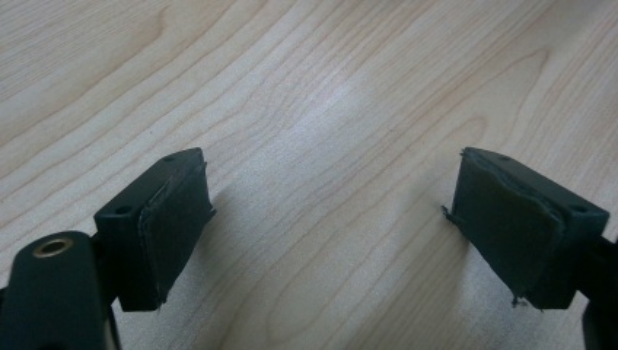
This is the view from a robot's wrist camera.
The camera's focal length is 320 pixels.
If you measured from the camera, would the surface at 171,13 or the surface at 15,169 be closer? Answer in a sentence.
The surface at 15,169 is closest.
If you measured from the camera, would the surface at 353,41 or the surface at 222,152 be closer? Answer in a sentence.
The surface at 222,152 is closest.
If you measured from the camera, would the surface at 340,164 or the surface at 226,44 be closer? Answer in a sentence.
The surface at 340,164 is closest.
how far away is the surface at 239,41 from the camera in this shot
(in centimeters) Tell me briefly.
13.0 cm.
